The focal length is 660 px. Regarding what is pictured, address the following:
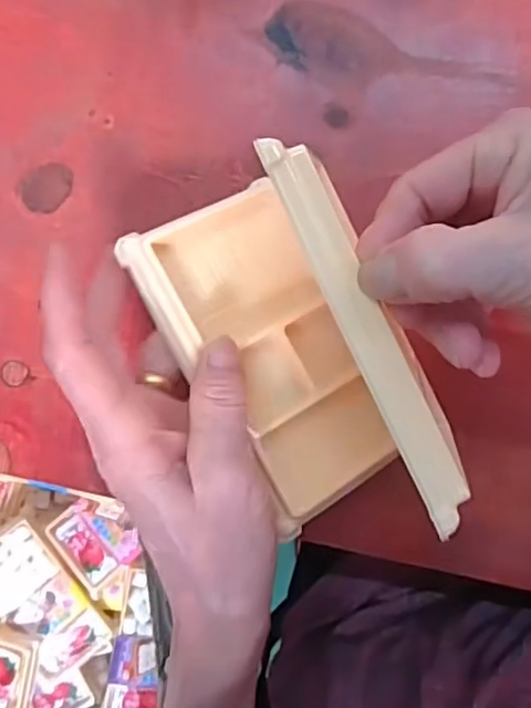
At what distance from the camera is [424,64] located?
29.4 cm

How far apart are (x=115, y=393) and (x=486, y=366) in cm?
12.2

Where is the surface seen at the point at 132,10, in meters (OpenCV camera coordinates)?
(-0.067, -0.173, 0.312)

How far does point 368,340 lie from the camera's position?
0.683ft

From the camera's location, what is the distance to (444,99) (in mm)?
294

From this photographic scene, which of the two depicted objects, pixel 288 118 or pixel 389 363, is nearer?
pixel 389 363

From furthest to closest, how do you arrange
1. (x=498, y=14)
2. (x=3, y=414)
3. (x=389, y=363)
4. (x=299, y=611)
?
(x=299, y=611), (x=3, y=414), (x=498, y=14), (x=389, y=363)

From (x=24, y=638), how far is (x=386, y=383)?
1.601 ft

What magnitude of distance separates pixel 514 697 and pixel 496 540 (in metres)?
0.081

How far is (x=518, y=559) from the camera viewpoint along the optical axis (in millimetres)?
302

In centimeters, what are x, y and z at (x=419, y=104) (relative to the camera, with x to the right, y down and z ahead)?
(7.2, -11.8, 29.6)

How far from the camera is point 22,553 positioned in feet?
1.889

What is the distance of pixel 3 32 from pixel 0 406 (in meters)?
0.189

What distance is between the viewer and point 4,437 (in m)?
0.332

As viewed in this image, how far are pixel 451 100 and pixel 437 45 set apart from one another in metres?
0.027

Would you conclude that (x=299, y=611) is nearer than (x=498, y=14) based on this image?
No

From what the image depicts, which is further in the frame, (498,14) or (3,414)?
(3,414)

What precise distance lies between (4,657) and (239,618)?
42.3 cm

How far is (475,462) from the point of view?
0.301m

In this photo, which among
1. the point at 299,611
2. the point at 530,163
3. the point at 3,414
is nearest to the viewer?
the point at 530,163

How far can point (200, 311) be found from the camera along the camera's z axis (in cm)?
28.0

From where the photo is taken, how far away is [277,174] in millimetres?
196

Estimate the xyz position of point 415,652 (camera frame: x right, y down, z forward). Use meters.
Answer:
(0.082, 0.161, 0.379)
